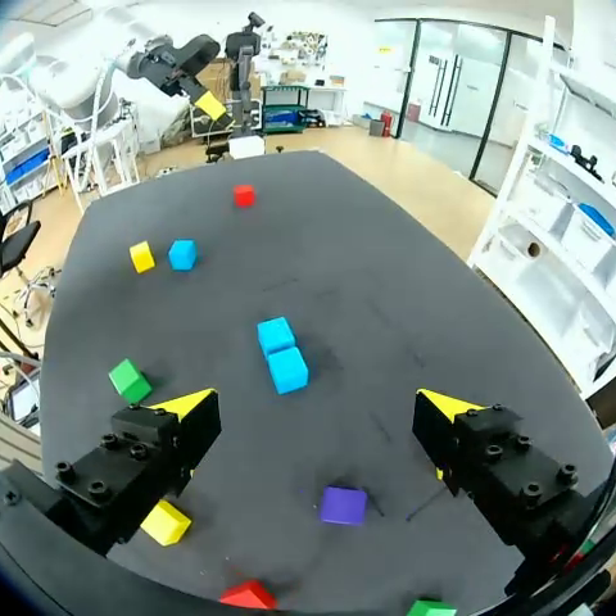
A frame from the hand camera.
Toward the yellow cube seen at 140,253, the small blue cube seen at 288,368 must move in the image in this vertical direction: up.
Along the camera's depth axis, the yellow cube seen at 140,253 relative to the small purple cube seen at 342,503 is farther.
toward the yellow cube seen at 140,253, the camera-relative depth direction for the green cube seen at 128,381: farther
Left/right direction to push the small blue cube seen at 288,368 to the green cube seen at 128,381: left.
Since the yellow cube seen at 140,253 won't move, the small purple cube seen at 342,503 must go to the left in the image to meet it.
